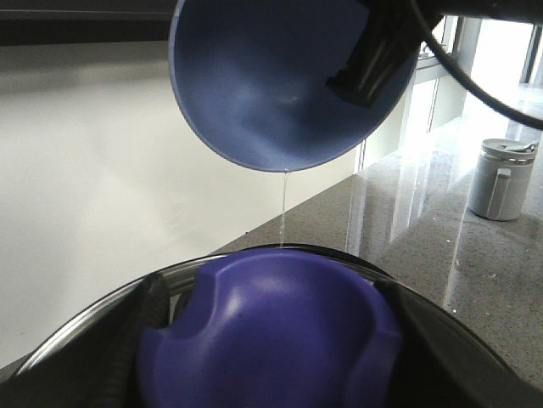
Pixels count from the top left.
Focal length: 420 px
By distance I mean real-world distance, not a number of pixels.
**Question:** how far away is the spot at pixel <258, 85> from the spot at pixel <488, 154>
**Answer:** Measured in 3D, the distance from the spot at pixel <488, 154> to the spot at pixel <258, 85> is 546 mm.

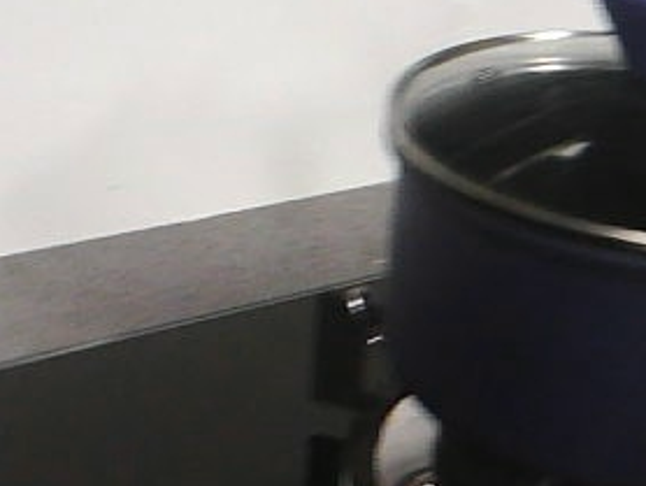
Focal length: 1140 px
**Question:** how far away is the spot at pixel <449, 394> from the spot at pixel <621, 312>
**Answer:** Measured in 3D, the distance from the spot at pixel <621, 312> to the spot at pixel <449, 394> is 67 mm.

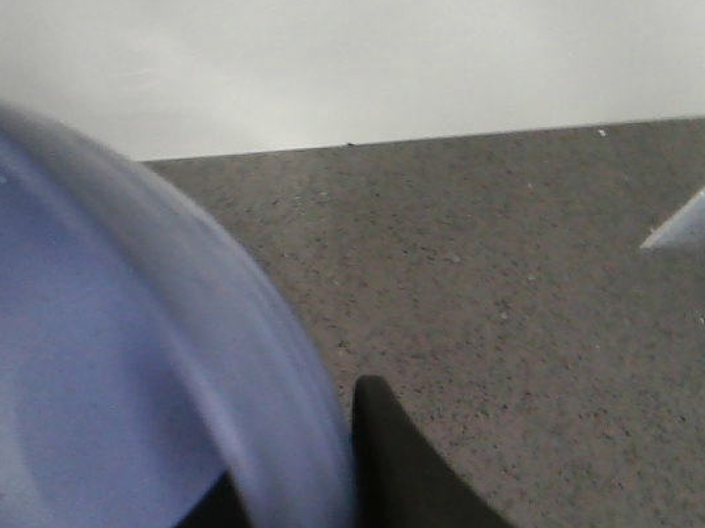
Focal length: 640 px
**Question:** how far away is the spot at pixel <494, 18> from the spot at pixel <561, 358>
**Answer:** Measured in 3D, the distance from the spot at pixel <561, 358> to the spot at pixel <494, 18> is 228 mm.

